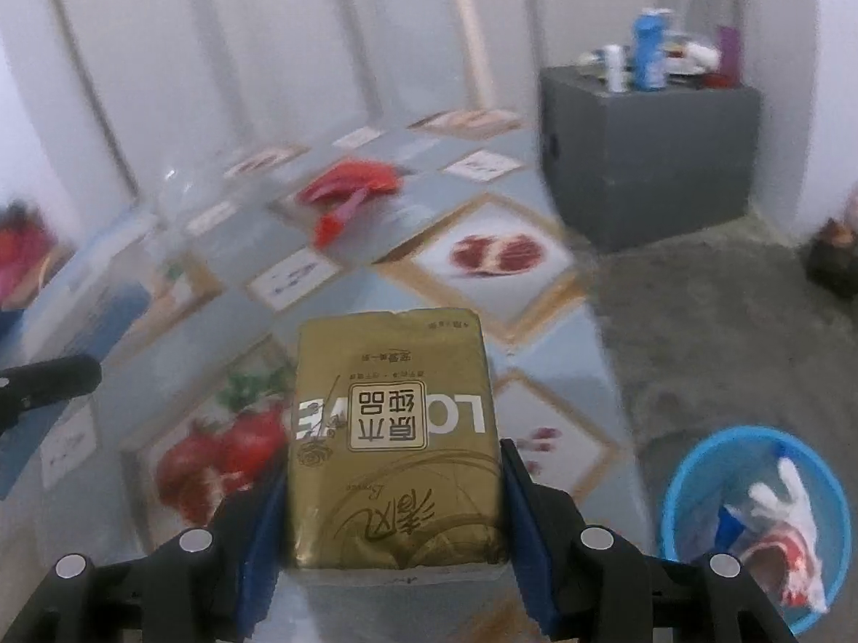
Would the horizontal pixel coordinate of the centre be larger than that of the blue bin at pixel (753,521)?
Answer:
No
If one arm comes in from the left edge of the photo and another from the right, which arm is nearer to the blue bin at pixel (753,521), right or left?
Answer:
Right
